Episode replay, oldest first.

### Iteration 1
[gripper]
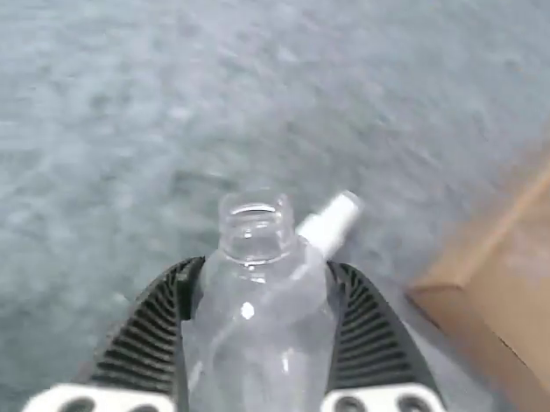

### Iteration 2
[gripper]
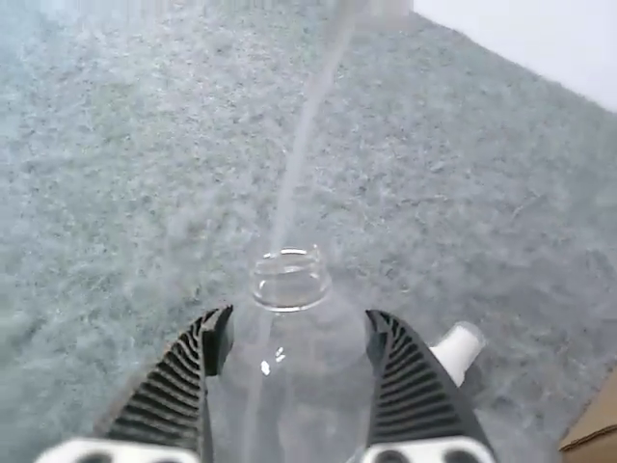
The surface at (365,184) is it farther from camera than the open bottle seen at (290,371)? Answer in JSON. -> {"answer": true}
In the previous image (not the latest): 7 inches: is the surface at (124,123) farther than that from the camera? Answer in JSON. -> {"answer": true}
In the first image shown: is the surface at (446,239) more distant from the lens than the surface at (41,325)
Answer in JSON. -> {"answer": true}
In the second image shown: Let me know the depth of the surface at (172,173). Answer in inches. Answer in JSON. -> {"answer_in": 10.3}
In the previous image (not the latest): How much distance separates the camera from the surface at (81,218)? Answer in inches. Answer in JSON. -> {"answer_in": 9.2}
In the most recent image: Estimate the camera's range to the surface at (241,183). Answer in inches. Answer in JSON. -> {"answer_in": 10.2}
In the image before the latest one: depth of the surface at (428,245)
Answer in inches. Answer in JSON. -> {"answer_in": 9.9}
